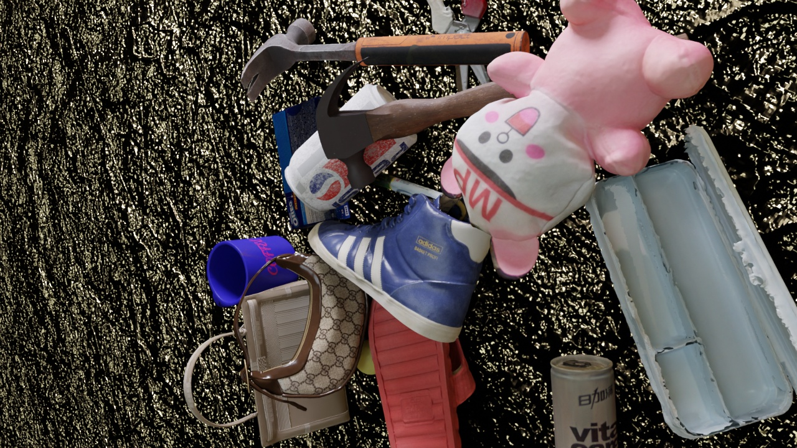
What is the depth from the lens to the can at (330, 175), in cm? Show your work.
Edges: (291, 191), (395, 100)
Physical size parallel to the image plane ≈ 14.8 cm
Apparent size = √((395 - 291)² + (191 - 100)²) = 138 px
Focal length ≈ 570 px
Depth = focal length × physical size / apparent size = 570 × 14.8 / 138 = 61.1 cm
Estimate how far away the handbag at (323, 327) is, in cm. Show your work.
Edges: (301, 253), (301, 410)
Physical size parallel to the image plane ≈ 17.2 cm
Apparent size = 410 - 253 = 157 px
Depth = focal length × physical size / apparent size = 570 × 17.2 / 157 = 62.4 cm
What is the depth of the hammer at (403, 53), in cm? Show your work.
Edges: (241, 78), (527, 33)
Physical size parallel to the image plane ≈ 29.4 cm
Apparent size = √((527 - 241)² + (78 - 33)²) = 290 px
Depth = focal length × physical size / apparent size = 570 × 29.4 / 290 = 57.8 cm
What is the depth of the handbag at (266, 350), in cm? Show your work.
Edges: (305, 281), (198, 418)
Physical size parallel to the image plane ≈ 19.7 cm
Apparent size = √((305 - 198)² + (418 - 281)²) = 174 px
Depth = focal length × physical size / apparent size = 570 × 19.7 / 174 = 64.5 cm
